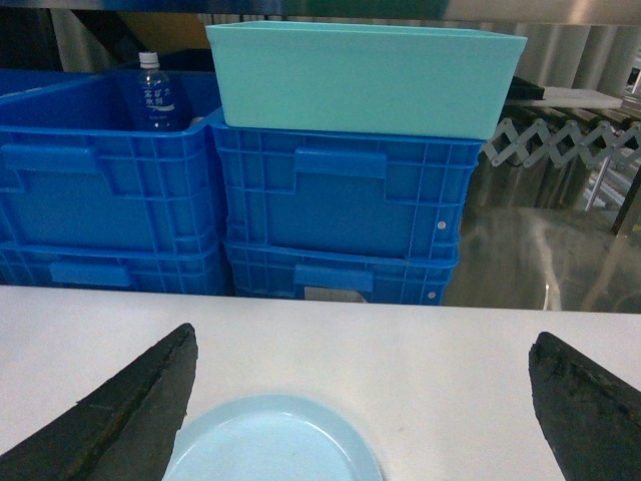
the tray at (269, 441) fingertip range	289 mm
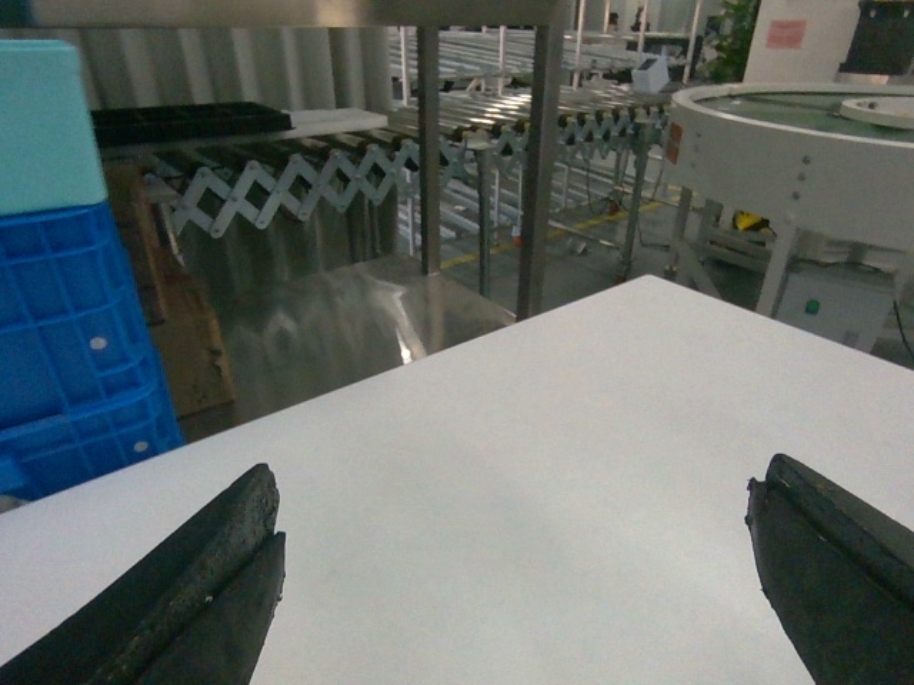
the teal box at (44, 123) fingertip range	446 mm
